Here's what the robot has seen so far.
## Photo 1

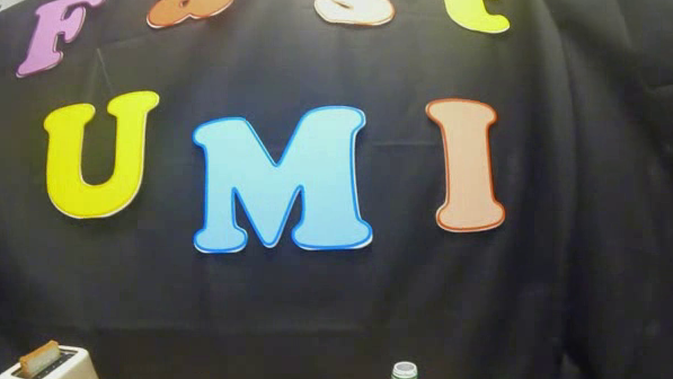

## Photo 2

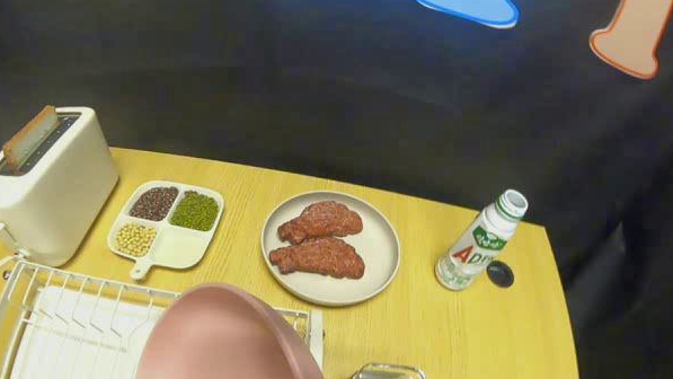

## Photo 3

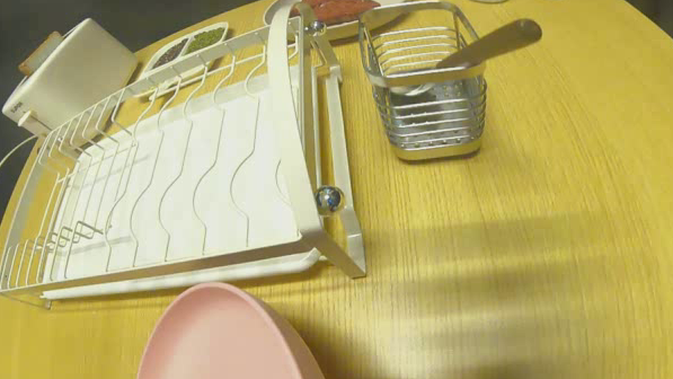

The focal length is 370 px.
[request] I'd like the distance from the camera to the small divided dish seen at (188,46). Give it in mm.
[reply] 501 mm
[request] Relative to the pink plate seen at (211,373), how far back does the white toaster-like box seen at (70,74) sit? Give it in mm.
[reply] 224 mm
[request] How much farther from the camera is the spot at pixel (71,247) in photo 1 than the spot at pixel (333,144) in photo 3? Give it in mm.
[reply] 355 mm
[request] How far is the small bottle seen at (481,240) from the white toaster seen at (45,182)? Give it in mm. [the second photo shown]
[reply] 539 mm
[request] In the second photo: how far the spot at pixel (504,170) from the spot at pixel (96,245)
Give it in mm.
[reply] 677 mm
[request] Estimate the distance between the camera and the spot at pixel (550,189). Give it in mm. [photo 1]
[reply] 705 mm
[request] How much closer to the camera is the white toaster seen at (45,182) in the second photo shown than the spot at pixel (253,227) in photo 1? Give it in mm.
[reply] 316 mm
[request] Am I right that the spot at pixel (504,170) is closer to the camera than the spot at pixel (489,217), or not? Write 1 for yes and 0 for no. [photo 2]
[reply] 0
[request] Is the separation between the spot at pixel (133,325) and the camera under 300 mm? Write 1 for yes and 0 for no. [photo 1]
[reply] 0
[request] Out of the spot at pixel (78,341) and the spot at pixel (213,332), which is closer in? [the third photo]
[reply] The spot at pixel (213,332)
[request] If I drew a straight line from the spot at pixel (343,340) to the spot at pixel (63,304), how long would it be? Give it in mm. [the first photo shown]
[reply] 629 mm
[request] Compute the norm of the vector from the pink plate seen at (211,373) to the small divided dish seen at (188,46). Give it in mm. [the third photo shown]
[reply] 520 mm
